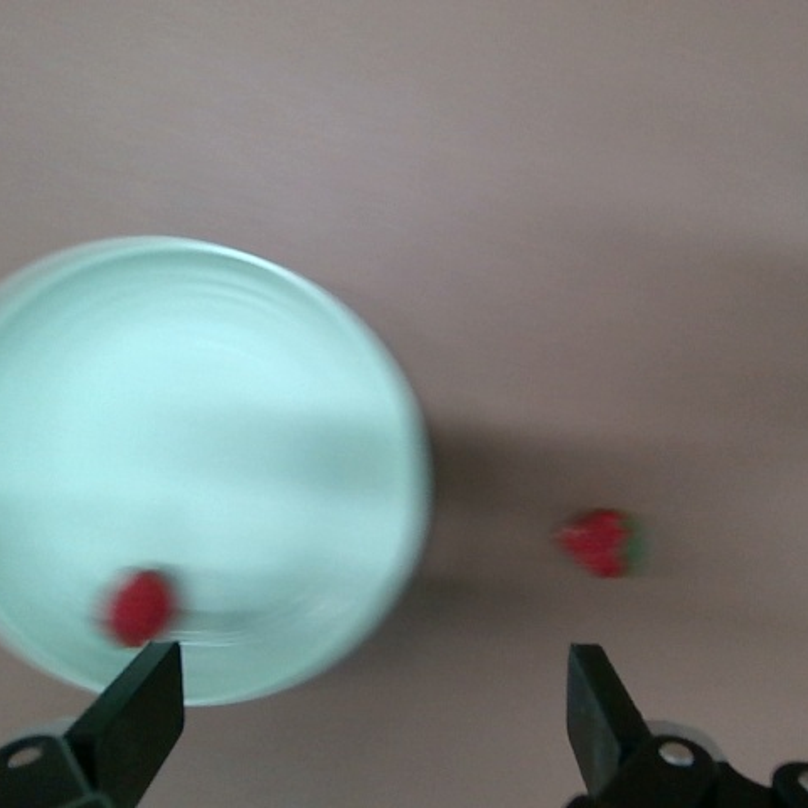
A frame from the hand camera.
<question>how far in front of the tool tip is the mint-green plate at pixel (167, 404), along the approach</question>
<answer>12 centimetres</answer>
<question>To get the mint-green plate at pixel (167, 404) straight ahead of the gripper, up or down in its camera view?</question>
<answer>up</answer>
<question>Must the jaws be moved left so they line up with the mint-green plate at pixel (167, 404)?</question>
<answer>yes</answer>
